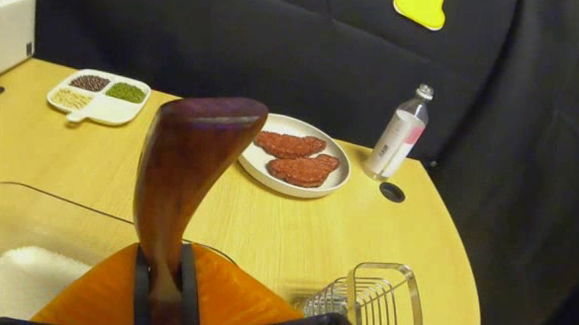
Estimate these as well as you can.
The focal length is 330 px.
Query: Along the viewing direction, how far away is the wooden spoon at <184, 169>, in cm?
Result: About 8.4 centimetres.
Query: Along the viewing direction, how far away is the spot at <15, 121>, in cm?
Result: About 32.0 centimetres.
Query: Along the viewing direction, how far away is the spot at <311, 134>, in cm?
Result: About 58.4 centimetres.
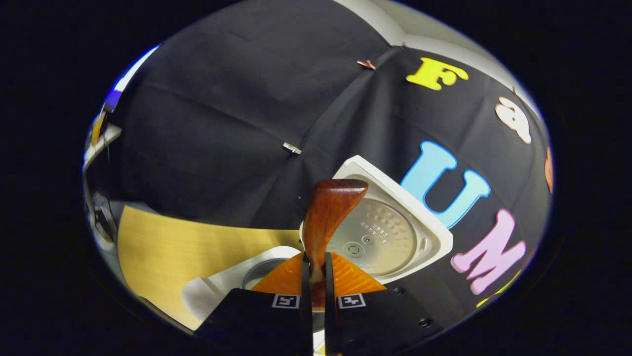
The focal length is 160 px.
Query: Along the viewing direction, how far away is the spoon at <326, 217>, in cm?
Result: About 9.0 centimetres.
Query: Along the viewing direction, how far away is the spot at <405, 165>, in cm?
Result: About 55.2 centimetres.
Query: Along the viewing direction, how far away is the spot at <340, 292>, in cm?
Result: About 7.2 centimetres.
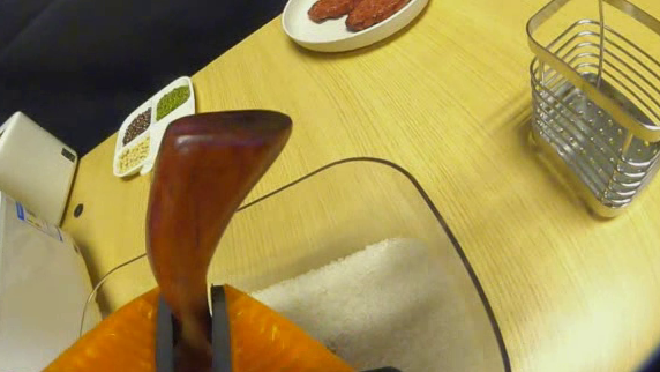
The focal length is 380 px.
Query: Along the viewing direction, how far away is the wooden spoon at <205, 187>, in cm?
Result: About 8.2 centimetres.
Query: Along the viewing direction, how far away is the spot at <319, 96>, in cm?
Result: About 36.9 centimetres.
Query: Along the viewing direction, how far away is the spot at <4, 190>, in cm?
Result: About 36.5 centimetres.
